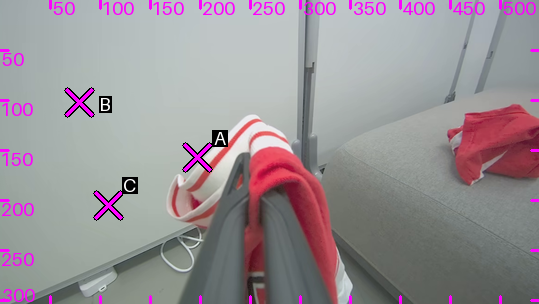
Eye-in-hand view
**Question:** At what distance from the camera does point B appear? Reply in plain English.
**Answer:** I'd estimate 17.1 inches.

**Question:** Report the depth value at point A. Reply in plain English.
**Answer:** Approximately 24.9 inches.

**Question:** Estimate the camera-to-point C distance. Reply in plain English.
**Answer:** Point C sits about 21.6 inches away.

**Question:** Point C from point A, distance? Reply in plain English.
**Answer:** It's about 9.8 inches.

